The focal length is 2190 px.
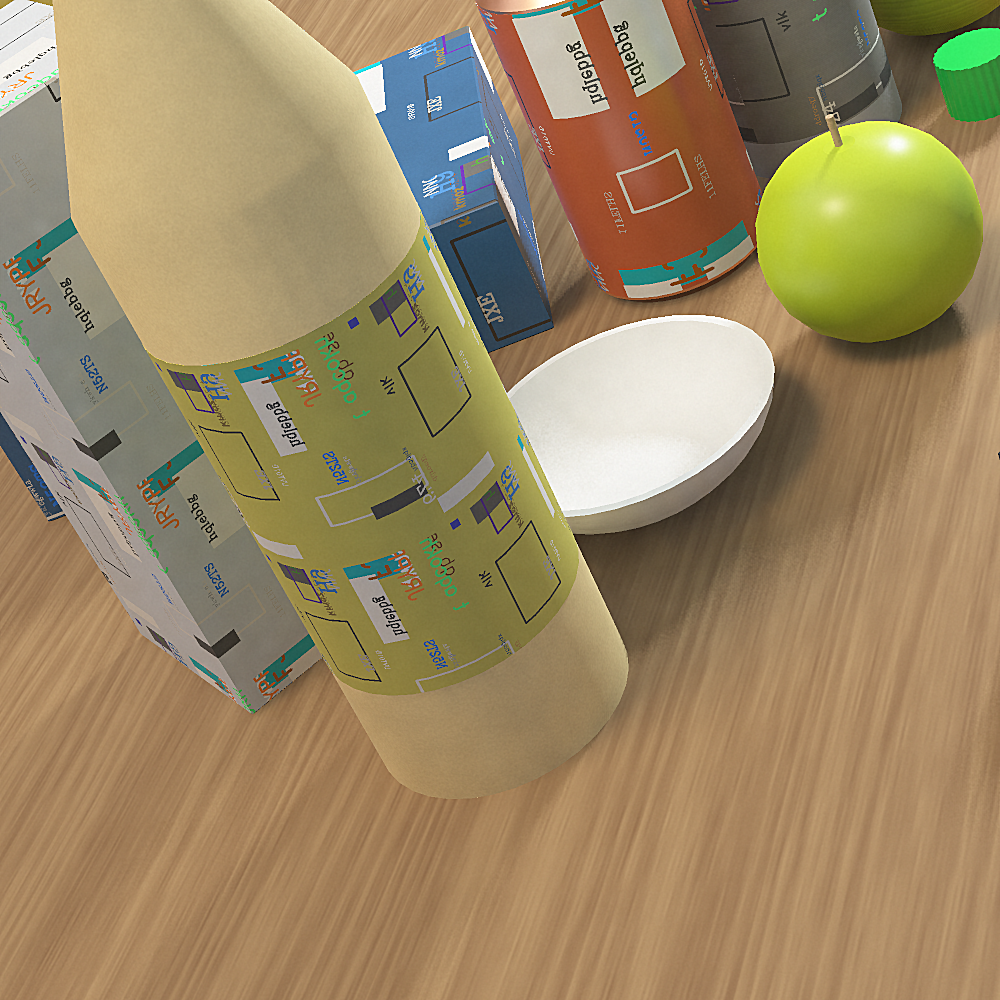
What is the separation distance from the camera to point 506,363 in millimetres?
767

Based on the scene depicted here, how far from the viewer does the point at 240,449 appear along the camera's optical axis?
1.749 ft

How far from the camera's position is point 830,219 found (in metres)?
0.65

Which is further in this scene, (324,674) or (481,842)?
(324,674)

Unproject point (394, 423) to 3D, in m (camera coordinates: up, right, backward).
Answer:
(0.018, -0.025, -0.528)

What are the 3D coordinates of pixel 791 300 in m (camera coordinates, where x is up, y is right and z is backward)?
(0.061, 0.089, -0.672)

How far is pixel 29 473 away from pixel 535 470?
0.28 m

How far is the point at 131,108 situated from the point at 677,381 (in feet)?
0.85

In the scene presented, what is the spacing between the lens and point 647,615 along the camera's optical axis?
627 millimetres

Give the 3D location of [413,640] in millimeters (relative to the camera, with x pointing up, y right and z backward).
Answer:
(-36, -22, -561)

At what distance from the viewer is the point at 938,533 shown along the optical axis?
60.7 centimetres

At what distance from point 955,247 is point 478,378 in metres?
0.18

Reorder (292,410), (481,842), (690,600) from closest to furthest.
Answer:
(292,410) → (481,842) → (690,600)

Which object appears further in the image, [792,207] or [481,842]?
[792,207]

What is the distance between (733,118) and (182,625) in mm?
257

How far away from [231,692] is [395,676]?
0.360ft

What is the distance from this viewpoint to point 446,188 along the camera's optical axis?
2.511 feet

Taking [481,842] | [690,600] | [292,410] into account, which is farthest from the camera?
[690,600]

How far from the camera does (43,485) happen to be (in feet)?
2.60

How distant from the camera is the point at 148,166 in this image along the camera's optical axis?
0.49m

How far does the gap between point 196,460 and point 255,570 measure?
0.04 meters

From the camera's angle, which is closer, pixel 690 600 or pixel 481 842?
pixel 481 842

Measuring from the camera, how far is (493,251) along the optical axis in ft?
2.48
